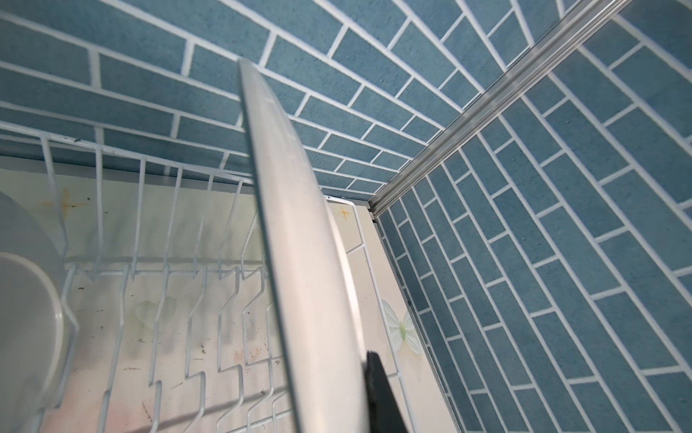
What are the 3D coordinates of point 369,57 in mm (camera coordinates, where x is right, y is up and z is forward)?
(22, 195, 298)

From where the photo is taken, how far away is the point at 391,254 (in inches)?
23.97

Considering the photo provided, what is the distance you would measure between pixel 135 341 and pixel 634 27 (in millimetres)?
698

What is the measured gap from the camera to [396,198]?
1.950ft

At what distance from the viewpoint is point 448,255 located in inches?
19.76

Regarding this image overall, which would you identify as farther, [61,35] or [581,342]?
[581,342]

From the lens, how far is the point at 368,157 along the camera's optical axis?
1.542 ft

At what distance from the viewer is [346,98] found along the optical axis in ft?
1.108

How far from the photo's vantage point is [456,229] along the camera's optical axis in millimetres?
491

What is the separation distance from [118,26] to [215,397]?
0.321 m

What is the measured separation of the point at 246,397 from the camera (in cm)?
25.7

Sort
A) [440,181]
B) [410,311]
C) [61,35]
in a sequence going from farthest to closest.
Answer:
[410,311] > [440,181] > [61,35]

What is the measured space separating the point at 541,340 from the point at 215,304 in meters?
0.485

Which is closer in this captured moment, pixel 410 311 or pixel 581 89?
pixel 581 89

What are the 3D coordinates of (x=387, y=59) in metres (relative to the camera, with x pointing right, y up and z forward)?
(0.045, 0.199, 0.309)

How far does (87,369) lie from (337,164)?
0.387 m

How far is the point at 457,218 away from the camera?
1.612 feet
